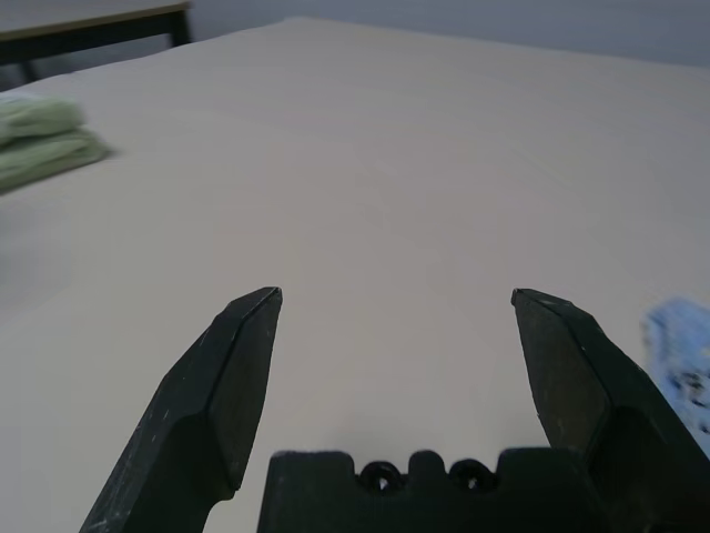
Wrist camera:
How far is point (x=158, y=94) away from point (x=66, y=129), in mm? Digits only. 253
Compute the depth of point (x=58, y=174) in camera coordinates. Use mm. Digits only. 421
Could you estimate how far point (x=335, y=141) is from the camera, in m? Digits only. 0.511
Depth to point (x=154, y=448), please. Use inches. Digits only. 2.9
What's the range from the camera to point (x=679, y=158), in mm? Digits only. 516
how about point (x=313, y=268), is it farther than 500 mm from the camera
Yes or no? No
